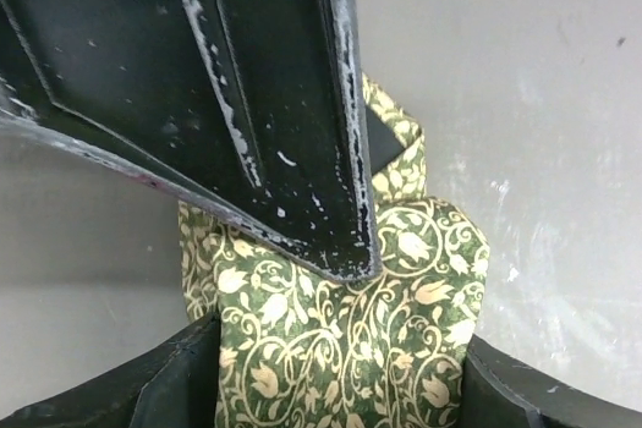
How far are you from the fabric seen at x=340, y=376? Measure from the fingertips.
0.04 m
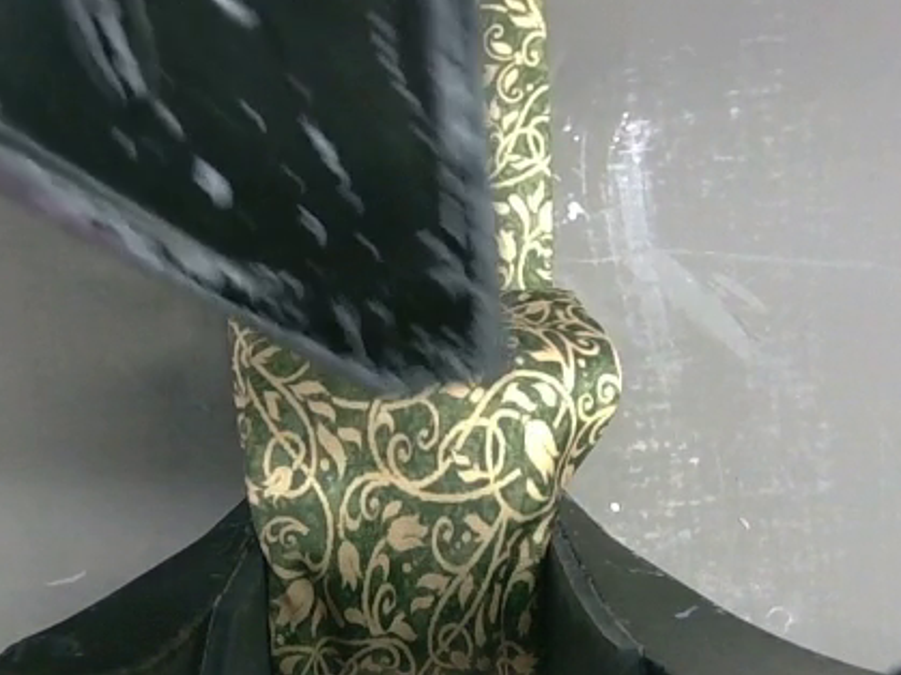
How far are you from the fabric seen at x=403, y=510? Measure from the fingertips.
0.04 m
